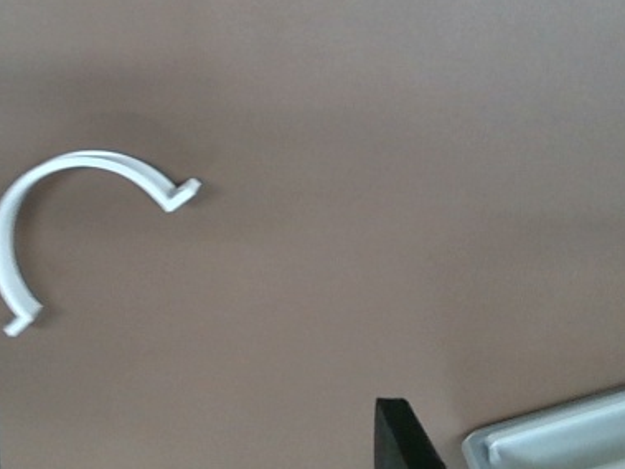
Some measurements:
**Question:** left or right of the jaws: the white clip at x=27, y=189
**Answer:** left

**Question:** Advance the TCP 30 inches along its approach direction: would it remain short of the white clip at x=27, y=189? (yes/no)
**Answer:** no

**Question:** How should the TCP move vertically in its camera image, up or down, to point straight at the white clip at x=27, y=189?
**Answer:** up

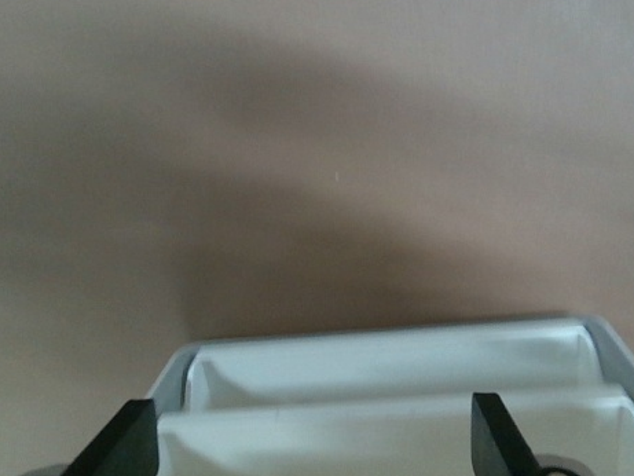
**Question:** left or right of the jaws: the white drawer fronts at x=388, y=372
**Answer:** right

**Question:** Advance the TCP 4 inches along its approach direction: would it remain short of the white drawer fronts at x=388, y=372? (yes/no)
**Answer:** yes

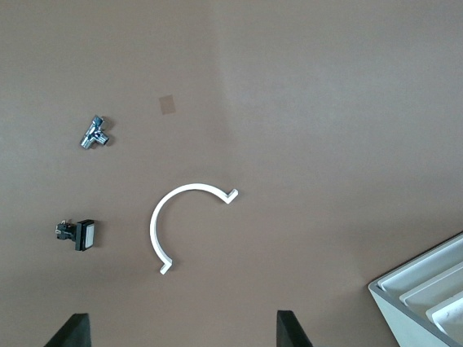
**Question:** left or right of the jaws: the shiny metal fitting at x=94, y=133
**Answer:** left

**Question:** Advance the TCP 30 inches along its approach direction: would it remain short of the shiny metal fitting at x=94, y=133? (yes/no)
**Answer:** no

